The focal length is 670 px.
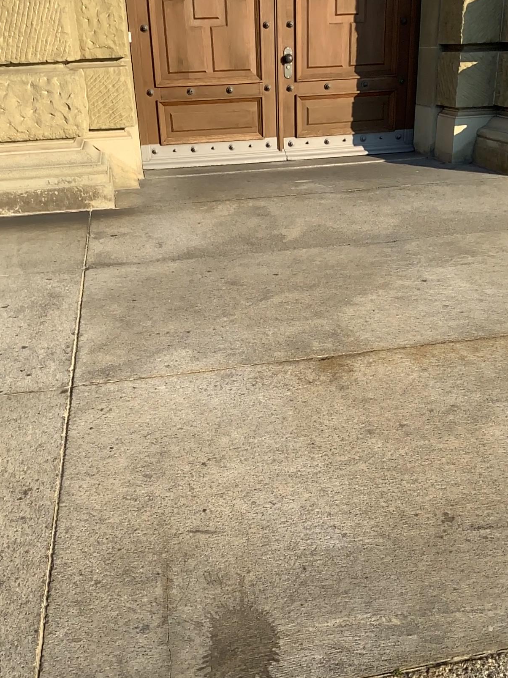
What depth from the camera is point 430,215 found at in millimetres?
4337

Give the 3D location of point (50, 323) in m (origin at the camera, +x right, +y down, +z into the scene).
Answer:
(-0.90, -0.07, 2.99)

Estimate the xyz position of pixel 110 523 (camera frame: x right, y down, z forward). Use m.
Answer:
(-0.37, 0.48, 1.75)

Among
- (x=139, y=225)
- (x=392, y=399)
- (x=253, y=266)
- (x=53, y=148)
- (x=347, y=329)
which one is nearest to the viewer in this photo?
(x=392, y=399)

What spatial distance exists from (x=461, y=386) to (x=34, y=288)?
2153 millimetres

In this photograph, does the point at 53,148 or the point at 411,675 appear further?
the point at 53,148

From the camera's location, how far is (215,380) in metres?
2.45

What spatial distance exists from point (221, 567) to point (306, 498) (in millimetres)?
334

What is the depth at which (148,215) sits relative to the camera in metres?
4.56

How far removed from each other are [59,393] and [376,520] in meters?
1.25

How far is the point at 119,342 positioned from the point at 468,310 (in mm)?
1513

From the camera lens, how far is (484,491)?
181 cm

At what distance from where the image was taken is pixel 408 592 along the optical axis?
4.90ft

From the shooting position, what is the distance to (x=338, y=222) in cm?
427

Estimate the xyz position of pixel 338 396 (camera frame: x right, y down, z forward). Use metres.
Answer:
(0.29, 0.20, 2.32)

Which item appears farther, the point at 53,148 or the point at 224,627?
the point at 53,148

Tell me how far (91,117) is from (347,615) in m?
4.30

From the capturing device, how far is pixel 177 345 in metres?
2.73

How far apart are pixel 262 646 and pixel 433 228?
3186 millimetres

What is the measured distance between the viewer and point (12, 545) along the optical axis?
168 centimetres

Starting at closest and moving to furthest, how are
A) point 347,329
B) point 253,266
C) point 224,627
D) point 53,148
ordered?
point 224,627, point 347,329, point 253,266, point 53,148

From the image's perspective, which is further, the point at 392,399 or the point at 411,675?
the point at 392,399

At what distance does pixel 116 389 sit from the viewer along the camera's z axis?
2.41 metres
